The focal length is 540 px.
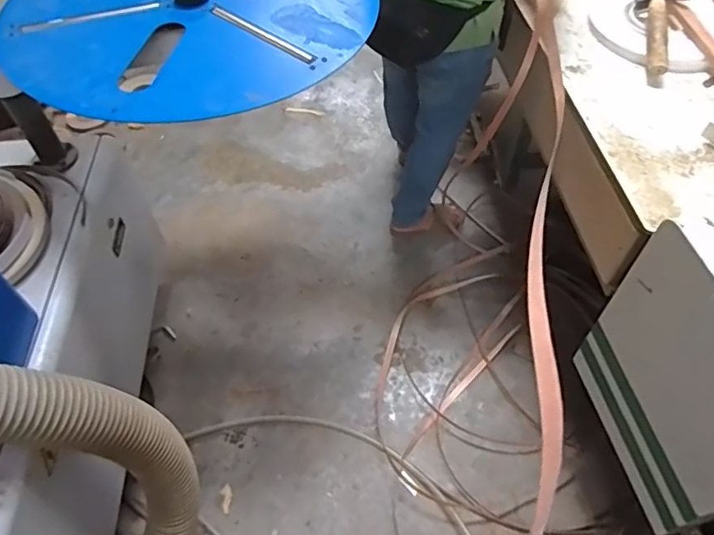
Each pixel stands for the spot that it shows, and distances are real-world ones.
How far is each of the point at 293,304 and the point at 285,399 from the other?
0.305 meters

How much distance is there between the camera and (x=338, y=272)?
1.795 meters

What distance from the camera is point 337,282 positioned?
1774 millimetres

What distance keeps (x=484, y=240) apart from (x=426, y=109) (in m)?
0.601

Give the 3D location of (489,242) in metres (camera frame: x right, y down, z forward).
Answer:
(0.454, -0.096, 1.893)

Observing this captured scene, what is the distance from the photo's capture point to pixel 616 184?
94.1 centimetres

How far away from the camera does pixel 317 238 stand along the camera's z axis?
1888 mm

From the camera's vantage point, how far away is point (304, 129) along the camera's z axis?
88.56 inches

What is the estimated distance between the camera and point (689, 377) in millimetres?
872

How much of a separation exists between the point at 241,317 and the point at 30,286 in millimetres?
726

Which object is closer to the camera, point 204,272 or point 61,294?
point 61,294

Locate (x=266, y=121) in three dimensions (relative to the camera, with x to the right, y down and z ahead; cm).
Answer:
(-40.0, -64.4, 230.3)

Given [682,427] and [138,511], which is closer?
[682,427]

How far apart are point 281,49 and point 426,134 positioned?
69.6 centimetres

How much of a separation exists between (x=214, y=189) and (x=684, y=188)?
62.25 inches

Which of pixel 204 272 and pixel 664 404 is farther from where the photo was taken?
pixel 204 272

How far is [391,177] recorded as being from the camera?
205.8 cm

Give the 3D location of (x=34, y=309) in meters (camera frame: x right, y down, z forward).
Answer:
(-0.600, 0.074, 1.003)

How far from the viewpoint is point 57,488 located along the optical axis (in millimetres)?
968

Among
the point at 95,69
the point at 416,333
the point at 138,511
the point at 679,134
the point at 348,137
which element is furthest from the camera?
the point at 348,137

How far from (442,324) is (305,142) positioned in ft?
3.216

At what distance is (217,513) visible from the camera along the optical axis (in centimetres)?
140.6

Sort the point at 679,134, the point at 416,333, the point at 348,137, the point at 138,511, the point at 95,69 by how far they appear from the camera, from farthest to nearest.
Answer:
the point at 348,137
the point at 416,333
the point at 138,511
the point at 679,134
the point at 95,69
